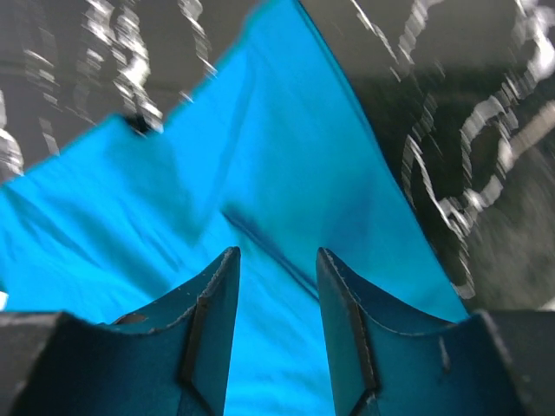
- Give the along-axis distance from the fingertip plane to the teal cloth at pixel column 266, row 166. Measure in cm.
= 3.9
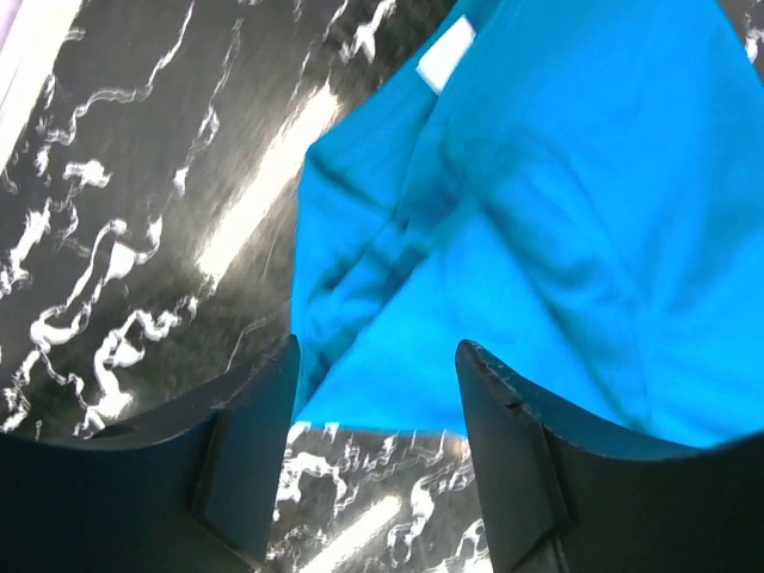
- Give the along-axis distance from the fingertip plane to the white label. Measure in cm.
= 12.5
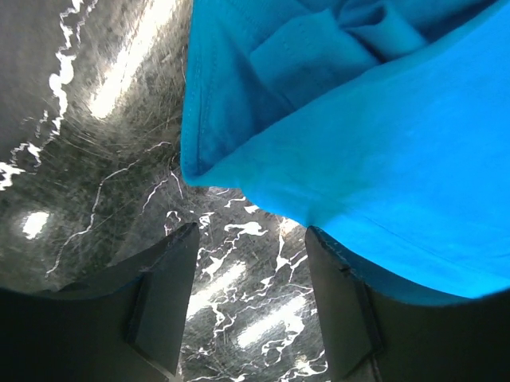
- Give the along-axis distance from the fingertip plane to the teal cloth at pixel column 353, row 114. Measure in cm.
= 3.0
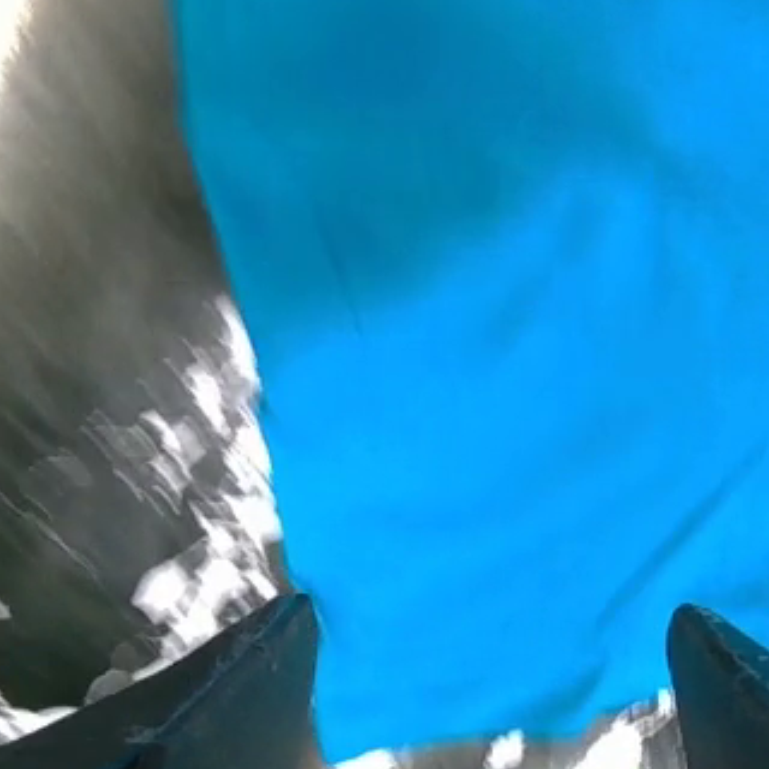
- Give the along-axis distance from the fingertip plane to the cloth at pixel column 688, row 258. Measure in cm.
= 8.4
